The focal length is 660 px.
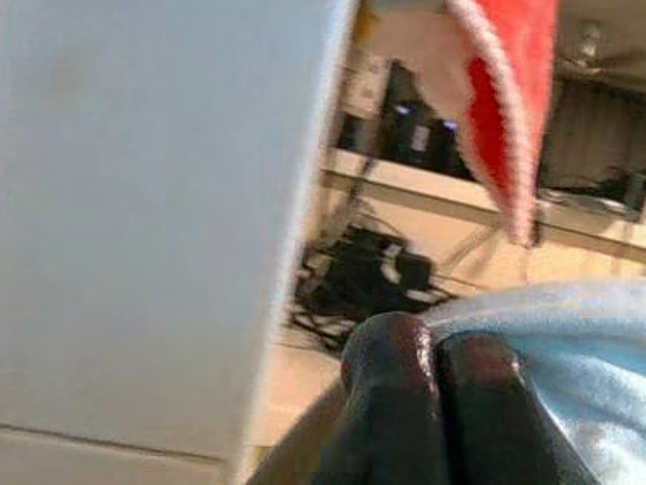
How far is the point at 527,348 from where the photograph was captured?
10.1cm

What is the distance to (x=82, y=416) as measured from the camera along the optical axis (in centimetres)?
27.4

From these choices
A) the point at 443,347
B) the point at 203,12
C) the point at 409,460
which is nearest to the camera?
the point at 409,460

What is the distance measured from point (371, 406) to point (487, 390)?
0.01 meters

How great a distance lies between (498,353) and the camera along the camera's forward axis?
0.09 meters

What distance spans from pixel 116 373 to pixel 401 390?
22.4cm

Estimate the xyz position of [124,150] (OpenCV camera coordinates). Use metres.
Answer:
(-0.075, -0.034, 0.257)

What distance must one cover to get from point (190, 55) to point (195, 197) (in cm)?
5.3

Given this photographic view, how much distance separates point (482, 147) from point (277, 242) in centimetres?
21.4

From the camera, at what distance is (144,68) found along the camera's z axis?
25.3cm

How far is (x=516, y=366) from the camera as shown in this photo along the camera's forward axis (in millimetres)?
82

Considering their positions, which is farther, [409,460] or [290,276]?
[290,276]

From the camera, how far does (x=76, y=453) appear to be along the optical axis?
0.907ft

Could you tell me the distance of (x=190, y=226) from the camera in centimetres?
26.4

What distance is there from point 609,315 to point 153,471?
9.15 inches

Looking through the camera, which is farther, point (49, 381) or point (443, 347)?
point (49, 381)

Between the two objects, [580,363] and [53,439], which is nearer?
[580,363]

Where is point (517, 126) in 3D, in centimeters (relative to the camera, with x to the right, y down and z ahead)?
(11.5, -6.8, 38.1)

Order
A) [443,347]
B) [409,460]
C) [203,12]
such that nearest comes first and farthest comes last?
[409,460] → [443,347] → [203,12]

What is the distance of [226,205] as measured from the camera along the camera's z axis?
264 mm

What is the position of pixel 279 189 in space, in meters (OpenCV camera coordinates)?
(-0.017, -0.020, 0.264)

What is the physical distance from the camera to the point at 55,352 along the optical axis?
0.27 metres

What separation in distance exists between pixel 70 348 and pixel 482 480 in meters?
0.24
